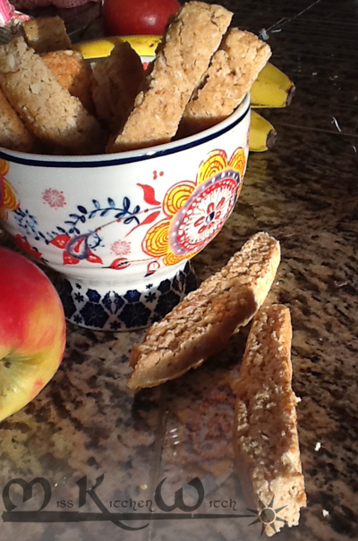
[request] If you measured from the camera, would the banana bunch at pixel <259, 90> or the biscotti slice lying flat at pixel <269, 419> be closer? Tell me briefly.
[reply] Looks like the biscotti slice lying flat.
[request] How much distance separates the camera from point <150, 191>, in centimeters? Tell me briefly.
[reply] Roughly 33.7 centimeters.
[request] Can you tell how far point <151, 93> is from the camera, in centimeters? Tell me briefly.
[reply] 33.3 centimeters or so.
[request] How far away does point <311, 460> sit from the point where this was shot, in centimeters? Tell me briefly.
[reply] I'd say 33.9 centimeters.
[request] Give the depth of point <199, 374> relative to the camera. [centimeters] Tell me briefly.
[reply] Roughly 37.3 centimeters from the viewpoint.
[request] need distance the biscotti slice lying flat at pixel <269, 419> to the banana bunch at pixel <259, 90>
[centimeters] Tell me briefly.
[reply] They're about 28.5 centimeters apart.
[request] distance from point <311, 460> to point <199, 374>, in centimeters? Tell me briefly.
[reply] Estimated: 6.2 centimeters.
